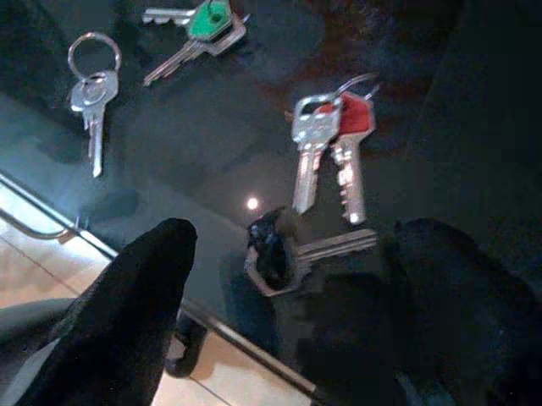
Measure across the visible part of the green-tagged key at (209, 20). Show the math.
Physical size: about 2.0 cm
Edges: (190, 20), (231, 20)
Apparent size = 231 - 190 = 41 px
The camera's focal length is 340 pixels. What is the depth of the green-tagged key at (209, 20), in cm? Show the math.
Distance = focal length * physical size / apparent size = 340 * 2.0 / 41 = 16.6 cm
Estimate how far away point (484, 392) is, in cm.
5.9
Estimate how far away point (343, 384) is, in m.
0.112
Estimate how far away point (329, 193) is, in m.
0.130
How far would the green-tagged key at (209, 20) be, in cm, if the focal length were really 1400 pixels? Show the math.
Distance = focal length * physical size / apparent size = 1400 * 2.0 / 41 = 68.3 cm
